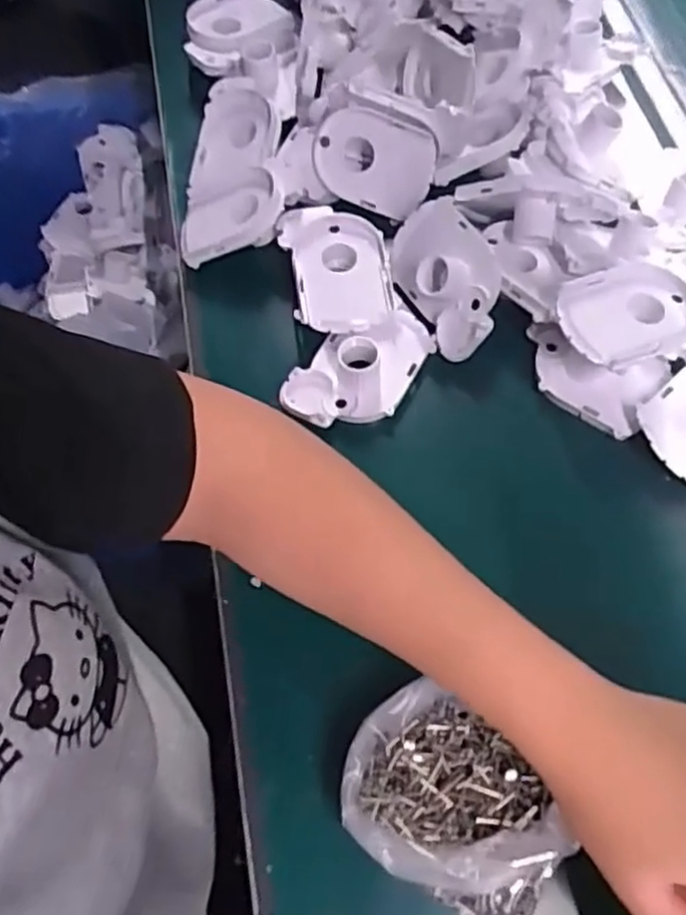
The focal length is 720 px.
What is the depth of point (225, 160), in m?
0.512
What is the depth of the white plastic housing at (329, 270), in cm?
49.6
